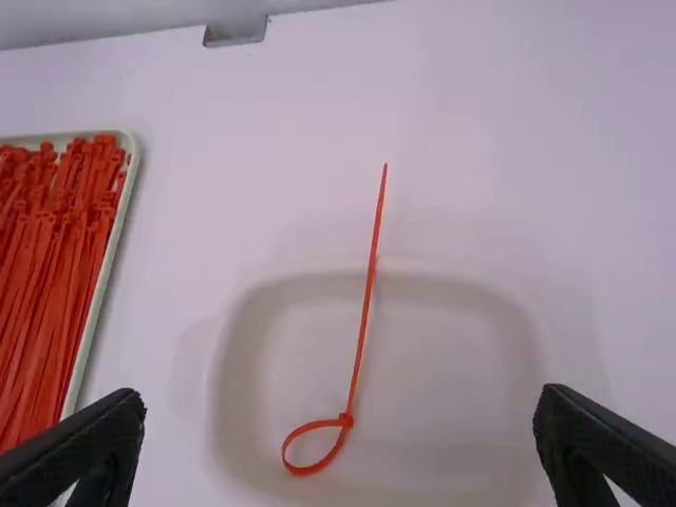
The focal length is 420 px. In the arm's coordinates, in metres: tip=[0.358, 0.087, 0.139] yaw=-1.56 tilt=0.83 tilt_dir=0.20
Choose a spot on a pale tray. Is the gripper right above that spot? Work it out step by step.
Pale tray: pixel (105, 265)
Going straight down, the gripper lands at: (402, 412)
Gap right in the image ≈ -0.222 m
Gap up in the image ≈ 0.108 m
Image right, in the arm's axes = (cos(yaw), sin(yaw)) = (cos(-1.56), sin(-1.56)) = (0.011, -1.000)
Image up, in the arm's axes = (-sin(yaw), cos(yaw)) = (1.000, 0.011)
Move = gap right × image right + gap up × image up = -0.222 × (0.011, -1.000) + 0.108 × (1.000, 0.011) = (0.106, 0.223) m
Goal = tip + move = (0.358, 0.087) + (0.106, 0.223) = (0.464, 0.310) m
Length of the move = √(0.106² + 0.223²) = 0.247 m
Lined up (within 0.02 m)? 0.247 ≥ 0.02, so no
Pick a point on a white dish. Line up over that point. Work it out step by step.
White dish: pixel (117, 216)
Going straight down, the gripper lands at: (402, 412)
Gap right in the image ≈ -0.217 m
Gap up in the image ≈ 0.149 m
Image right, in the arm's axes = (cos(yaw), sin(yaw)) = (cos(-1.56), sin(-1.56)) = (0.011, -1.000)
Image up, in the arm's axes = (-sin(yaw), cos(yaw)) = (1.000, 0.011)
Move = gap right × image right + gap up × image up = -0.217 × (0.011, -1.000) + 0.149 × (1.000, 0.011) = (0.147, 0.219) m
Goal = tip + move = (0.358, 0.087) + (0.147, 0.219) = (0.505, 0.306) m
Length of the move = √(0.147² + 0.219²) = 0.264 m
Lined up before the move (within 0.02 m)? 0.264 ≥ 0.02, so no
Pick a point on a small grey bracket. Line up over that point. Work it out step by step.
Small grey bracket: pixel (235, 32)
Going straight down, the gripper lands at: (402, 412)
Gap right in the image ≈ -0.141 m
Gap up in the image ≈ 0.348 m
Image right, in the arm's axes = (cos(yaw), sin(yaw)) = (cos(-1.56), sin(-1.56)) = (0.011, -1.000)
Image up, in the arm's axes = (-sin(yaw), cos(yaw)) = (1.000, 0.011)
Move = gap right × image right + gap up × image up = -0.141 × (0.011, -1.000) + 0.348 × (1.000, 0.011) = (0.346, 0.145) m
Goal = tip + move = (0.358, 0.087) + (0.346, 0.145) = (0.704, 0.232) m
Length of the move = √(0.346² + 0.145²) = 0.375 m
Lined up before the move (within 0.02 m)? 0.375 ≥ 0.02, so no
